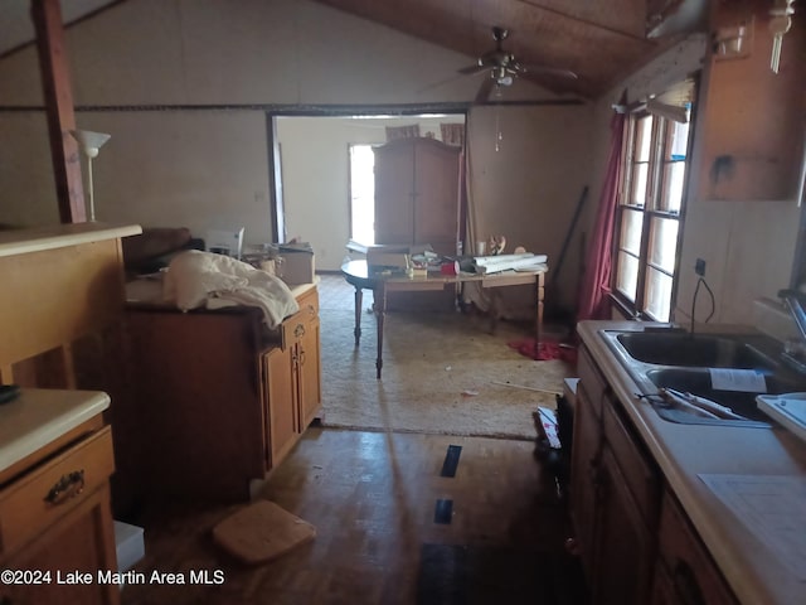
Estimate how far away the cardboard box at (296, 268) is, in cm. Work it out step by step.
Opposite edges: (297, 243), (297, 286)
Actual span ≈ 23.2 cm
Apparent span = 286 − 243 = 43 px
Focal length ≈ 570 px
Depth = focal length × actual span ÷ apparent span = 570 × 23.2 ÷ 43 = 307.5 cm
